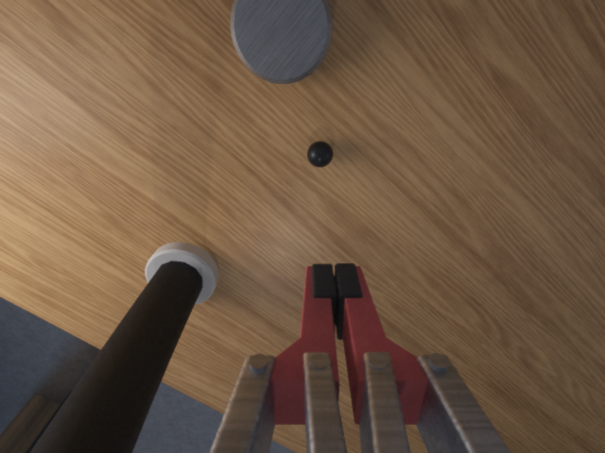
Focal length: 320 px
Work out how far the ball at pixel column 319, row 154 is from the camera's viewpoint. In cm, please. Round it.
32 cm
If you stretched a string from the point at column 150, row 437 straight to the ball at pixel column 319, row 154, how long would it be? In cm, please. Round it.
269 cm
Of the can at pixel column 281, row 37 and the point at column 397, row 281, which sits deeper in the scene?
the point at column 397, row 281
